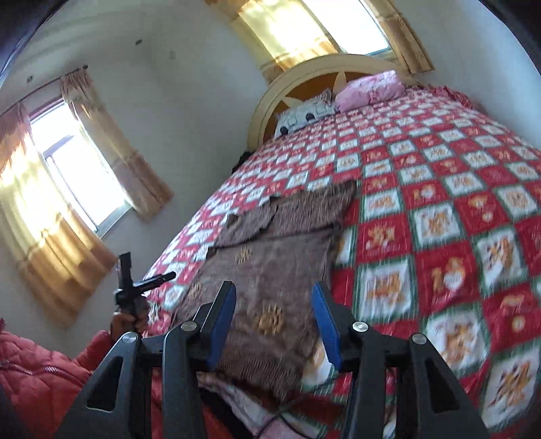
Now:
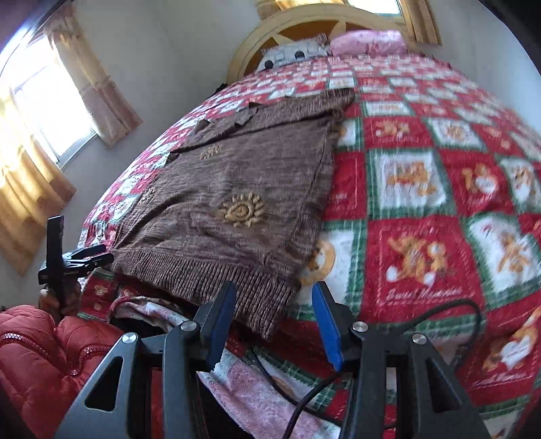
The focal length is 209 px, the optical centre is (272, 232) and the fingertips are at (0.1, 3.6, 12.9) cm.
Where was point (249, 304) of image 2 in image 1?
[273, 383]
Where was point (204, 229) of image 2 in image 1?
[244, 332]
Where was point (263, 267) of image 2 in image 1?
[282, 363]
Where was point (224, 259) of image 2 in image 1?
[259, 355]
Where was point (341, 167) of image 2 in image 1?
[336, 285]
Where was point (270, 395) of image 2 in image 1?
[288, 432]
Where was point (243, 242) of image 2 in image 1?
[270, 347]
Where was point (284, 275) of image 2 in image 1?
[293, 368]
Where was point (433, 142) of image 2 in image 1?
[413, 246]
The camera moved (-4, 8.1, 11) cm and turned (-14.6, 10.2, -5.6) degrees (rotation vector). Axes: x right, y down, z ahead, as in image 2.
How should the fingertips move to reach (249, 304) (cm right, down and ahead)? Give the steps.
Match in image 1: (273, 383)
Lens distortion: noticeable, but triangulation still works here
Corrected for the turn = (273, 383) rotated by (14.6, -10.2, 5.6) degrees = (227, 313)
Disparity in x = 227 - 249 = -22 px
Pixels from centre = 227 - 272 = -45 px
Depth = (focal length × move right - pixels from centre × move ahead) / disparity = (209 × (-4) - (-45) × 11) / (-22) = (-836 - (-495)) / (-22) = -341 / (-22) = 15.5 cm
Right of the camera ≈ -1.8 cm
Down from the camera ≈ 5.6 cm
Offset = (right, down, depth) - fingertips = (-1.8, 5.6, 15.5) - (0.1, 3.6, 12.9) = (-1.9, 2.0, 2.6) cm
Between the fingers? no
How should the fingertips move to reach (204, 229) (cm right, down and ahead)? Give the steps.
Match in image 1: (244, 332)
Lens distortion: too large to triangulate
Estimated depth ≈ 22.9 cm
Right of the camera ≈ -7.8 cm
Down from the camera ≈ -0.4 cm
Offset = (right, down, depth) - fingertips = (-7.8, -0.4, 22.9) - (0.1, 3.6, 12.9) = (-7.9, -4.0, 10.0) cm
Between the fingers? no
